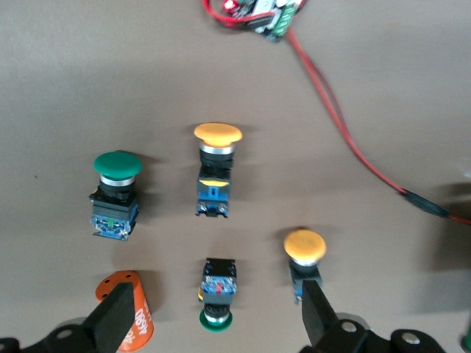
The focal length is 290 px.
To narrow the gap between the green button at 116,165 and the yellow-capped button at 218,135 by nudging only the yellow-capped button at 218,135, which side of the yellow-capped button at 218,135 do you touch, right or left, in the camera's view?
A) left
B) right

B

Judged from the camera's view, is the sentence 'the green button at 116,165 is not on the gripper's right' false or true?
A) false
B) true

B

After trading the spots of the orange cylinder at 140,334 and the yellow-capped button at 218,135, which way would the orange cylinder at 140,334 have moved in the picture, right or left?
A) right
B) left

A

